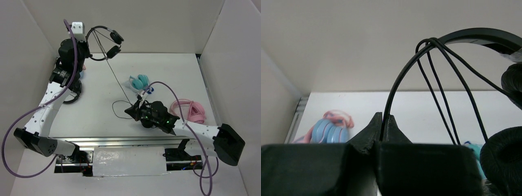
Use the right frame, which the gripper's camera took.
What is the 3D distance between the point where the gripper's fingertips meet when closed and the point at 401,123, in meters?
0.487

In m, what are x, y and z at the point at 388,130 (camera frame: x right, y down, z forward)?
(-0.002, 0.019, 0.099)

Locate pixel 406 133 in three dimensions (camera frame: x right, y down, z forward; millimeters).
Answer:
(58, 127, 604)

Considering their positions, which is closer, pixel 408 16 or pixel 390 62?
pixel 408 16

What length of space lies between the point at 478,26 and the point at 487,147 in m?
0.439

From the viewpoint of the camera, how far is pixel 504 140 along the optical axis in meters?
0.152

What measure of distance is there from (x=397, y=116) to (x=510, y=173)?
51.6 centimetres

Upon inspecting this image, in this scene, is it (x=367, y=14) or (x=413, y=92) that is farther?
(x=413, y=92)

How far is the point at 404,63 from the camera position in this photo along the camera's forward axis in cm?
59.2

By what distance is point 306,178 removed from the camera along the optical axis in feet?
0.097

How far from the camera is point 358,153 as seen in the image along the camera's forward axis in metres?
0.041

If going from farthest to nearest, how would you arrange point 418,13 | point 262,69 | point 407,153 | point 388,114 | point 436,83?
point 436,83 > point 262,69 > point 418,13 > point 388,114 > point 407,153

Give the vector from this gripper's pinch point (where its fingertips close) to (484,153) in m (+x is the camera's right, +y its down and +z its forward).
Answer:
(0.099, 0.037, 0.009)

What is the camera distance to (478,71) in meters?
0.628

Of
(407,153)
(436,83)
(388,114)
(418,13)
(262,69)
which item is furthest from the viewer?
(436,83)

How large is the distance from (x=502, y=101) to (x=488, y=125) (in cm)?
15.2

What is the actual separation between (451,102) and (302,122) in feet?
2.025

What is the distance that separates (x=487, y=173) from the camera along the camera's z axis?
14.7 centimetres

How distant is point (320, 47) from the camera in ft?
1.733

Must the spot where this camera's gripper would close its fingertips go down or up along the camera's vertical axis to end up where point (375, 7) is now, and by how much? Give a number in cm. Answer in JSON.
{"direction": "up", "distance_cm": 26.3}

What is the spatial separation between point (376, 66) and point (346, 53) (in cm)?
11.7

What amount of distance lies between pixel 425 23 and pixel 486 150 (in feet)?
1.337

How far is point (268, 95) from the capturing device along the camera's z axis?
55.1 cm

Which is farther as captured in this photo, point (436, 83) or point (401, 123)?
point (436, 83)

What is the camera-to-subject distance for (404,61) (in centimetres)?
58.3

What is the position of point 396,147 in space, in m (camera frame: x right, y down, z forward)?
(0.001, 0.010, 0.034)

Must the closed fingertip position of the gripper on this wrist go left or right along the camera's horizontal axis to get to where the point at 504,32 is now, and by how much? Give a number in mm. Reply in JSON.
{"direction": "right", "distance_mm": 92}
